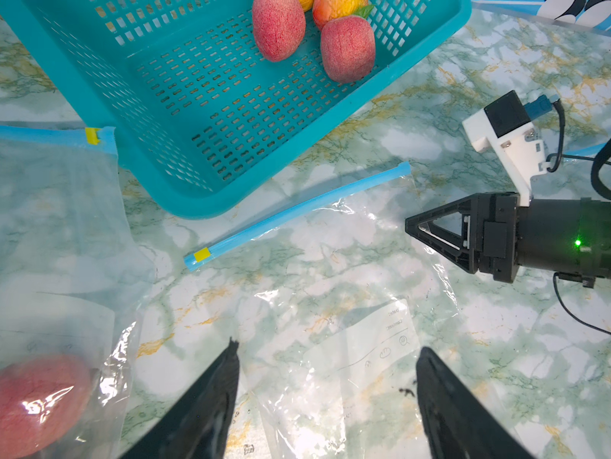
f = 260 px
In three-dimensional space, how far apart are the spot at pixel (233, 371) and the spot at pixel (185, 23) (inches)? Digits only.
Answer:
14.9
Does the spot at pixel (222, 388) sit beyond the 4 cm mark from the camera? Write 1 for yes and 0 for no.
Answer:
1
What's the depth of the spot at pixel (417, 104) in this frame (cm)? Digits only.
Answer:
34.0
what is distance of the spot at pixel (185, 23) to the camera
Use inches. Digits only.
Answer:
12.3
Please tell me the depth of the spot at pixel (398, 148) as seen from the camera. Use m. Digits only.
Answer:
0.324
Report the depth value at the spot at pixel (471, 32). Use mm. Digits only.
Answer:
380
